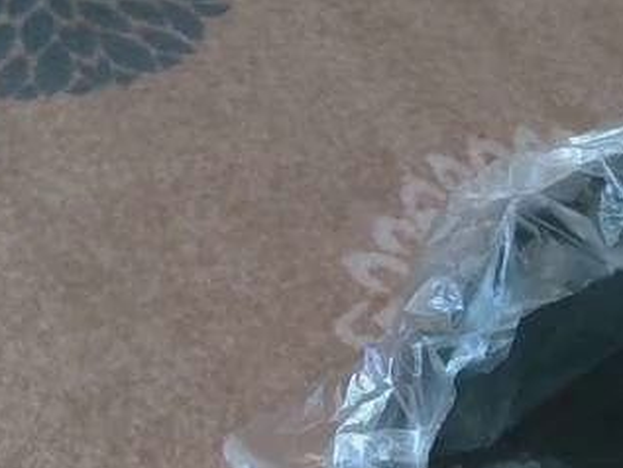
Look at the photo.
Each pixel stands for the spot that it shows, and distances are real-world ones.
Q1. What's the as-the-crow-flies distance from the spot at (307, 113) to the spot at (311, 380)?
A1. 25.5 cm

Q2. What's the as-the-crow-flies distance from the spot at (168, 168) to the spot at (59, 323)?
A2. 15.9 cm

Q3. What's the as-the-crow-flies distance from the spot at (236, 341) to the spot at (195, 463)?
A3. 9.4 cm

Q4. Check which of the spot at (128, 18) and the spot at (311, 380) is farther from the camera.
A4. the spot at (128, 18)

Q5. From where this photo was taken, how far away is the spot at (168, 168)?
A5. 62.4 cm

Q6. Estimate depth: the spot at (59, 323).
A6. 52.7 cm

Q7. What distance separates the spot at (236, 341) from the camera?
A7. 53.9 cm

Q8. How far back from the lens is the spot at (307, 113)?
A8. 68.2 cm

